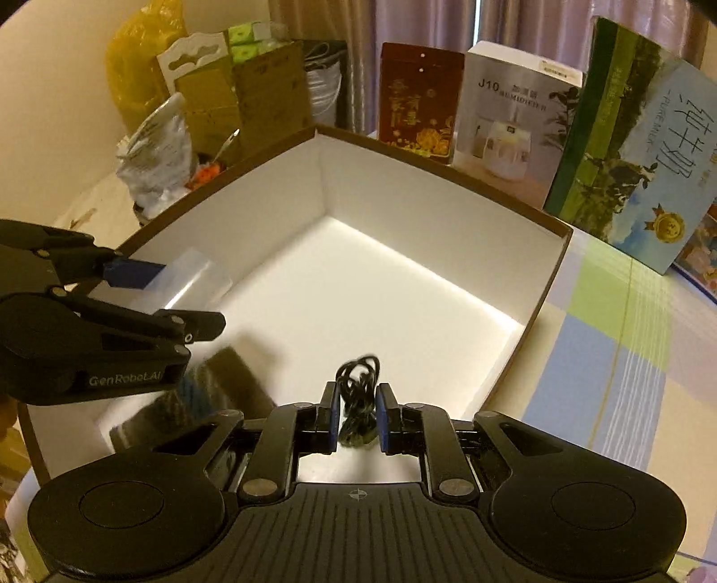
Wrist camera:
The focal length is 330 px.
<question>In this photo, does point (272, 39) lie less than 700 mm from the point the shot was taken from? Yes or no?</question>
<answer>No</answer>
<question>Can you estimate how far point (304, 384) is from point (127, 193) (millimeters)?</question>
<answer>1170</answer>
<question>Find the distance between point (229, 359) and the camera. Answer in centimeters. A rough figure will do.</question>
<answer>25</answer>
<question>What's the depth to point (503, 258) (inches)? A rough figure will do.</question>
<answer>10</answer>
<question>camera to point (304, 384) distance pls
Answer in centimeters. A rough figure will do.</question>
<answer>26</answer>
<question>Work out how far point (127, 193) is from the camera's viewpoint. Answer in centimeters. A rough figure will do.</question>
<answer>97</answer>
